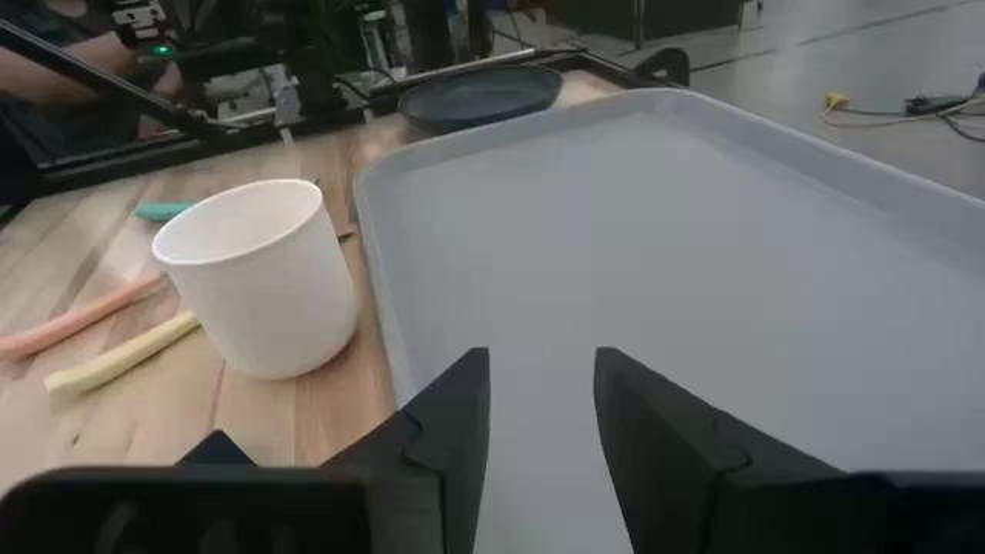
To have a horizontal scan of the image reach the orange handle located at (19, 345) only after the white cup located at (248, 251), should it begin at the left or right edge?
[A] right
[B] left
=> [A] right
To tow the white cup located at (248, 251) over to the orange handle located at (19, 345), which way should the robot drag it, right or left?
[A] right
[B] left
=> [B] left
